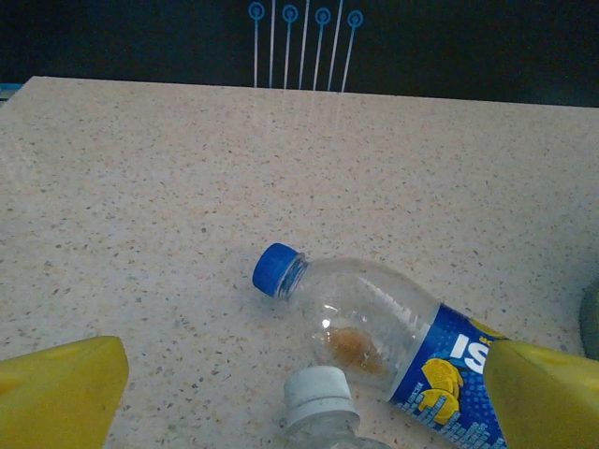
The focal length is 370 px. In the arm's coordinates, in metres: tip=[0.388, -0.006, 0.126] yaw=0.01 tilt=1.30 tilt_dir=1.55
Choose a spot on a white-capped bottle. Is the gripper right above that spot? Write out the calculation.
White-capped bottle: pixel (321, 398)
Spot straight below the gripper: below the picture
Gap right in the picture ~ 0.015 m
Gap up in the picture ~ 0.019 m
Picture right, in the arm's axes = (cos(yaw), sin(yaw)) = (cos(0.01), sin(0.01)) = (1.000, 0.010)
Picture up, in the arm's axes = (-sin(yaw), cos(yaw)) = (-0.010, 1.000)
Move = gap right * picture right + gap up * picture up = 0.015 * (1.000, 0.010) + 0.019 * (-0.010, 1.000) = (0.015, 0.019) m
New position = tip + move = (0.388, -0.006) + (0.015, 0.019) = (0.403, 0.013) m
Distance to move = sqrt(0.015**2 + 0.019**2) = 0.024 m
Lined up (within 0.02 m)? 0.024 >= 0.02, so no
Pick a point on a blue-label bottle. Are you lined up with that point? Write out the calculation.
Blue-label bottle: pixel (412, 346)
Spot straight below the gripper: below the picture
Gap right in the picture ~ 0.056 m
Gap up in the picture ~ 0.040 m
Picture right, in the arm's axes = (cos(yaw), sin(yaw)) = (cos(0.01), sin(0.01)) = (1.000, 0.010)
Picture up, in the arm's axes = (-sin(yaw), cos(yaw)) = (-0.010, 1.000)
Move = gap right * picture right + gap up * picture up = 0.056 * (1.000, 0.010) + 0.040 * (-0.010, 1.000) = (0.056, 0.041) m
New position = tip + move = (0.388, -0.006) + (0.056, 0.041) = (0.444, 0.035) m
Distance to move = sqrt(0.056**2 + 0.041**2) = 0.069 m
Lined up (within 0.02 m)? 0.069 >= 0.02, so no
